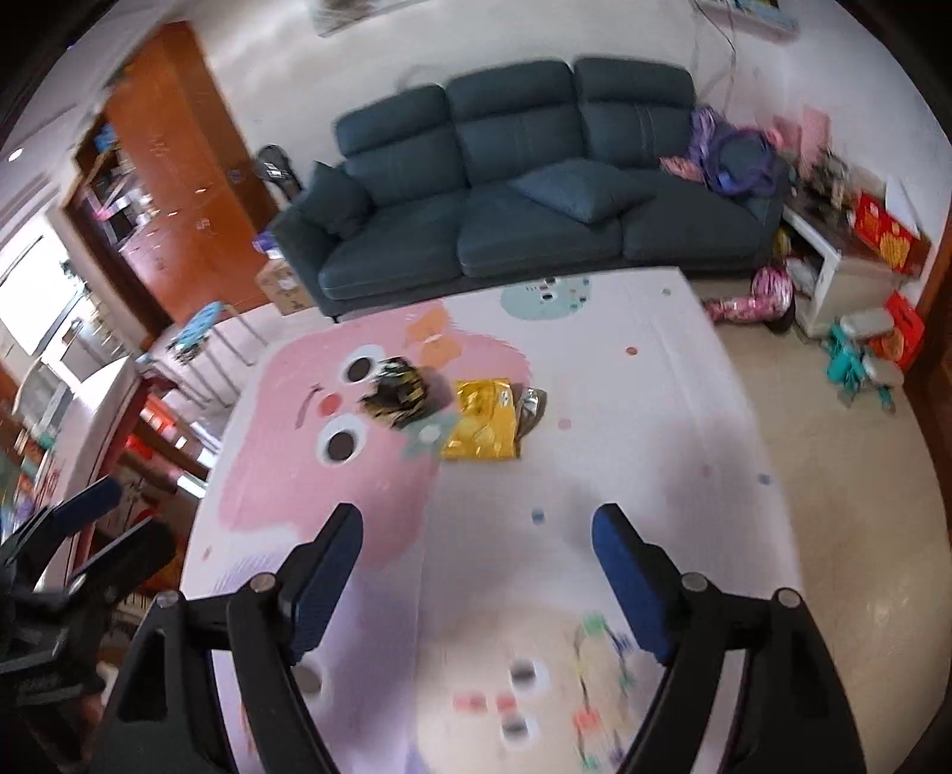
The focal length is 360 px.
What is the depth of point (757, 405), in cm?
92.2
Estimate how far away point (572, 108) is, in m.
1.16
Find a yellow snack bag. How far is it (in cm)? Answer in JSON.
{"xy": [484, 433], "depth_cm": 32.3}
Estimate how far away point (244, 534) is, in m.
0.33
